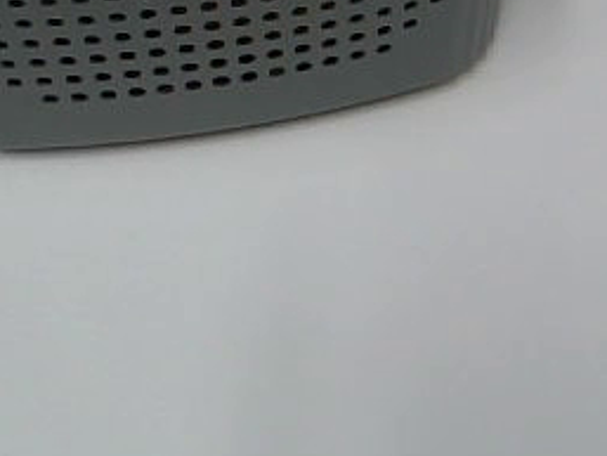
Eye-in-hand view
The camera is separated from pixel (605, 268) by 0.419 meters.
The camera is separated from pixel (209, 152) by 0.462 meters.
The camera is separated from pixel (464, 168) by 0.448 meters.
The camera is separated from pixel (239, 79) by 0.432 meters.
The camera is separated from pixel (265, 308) by 0.421 meters.
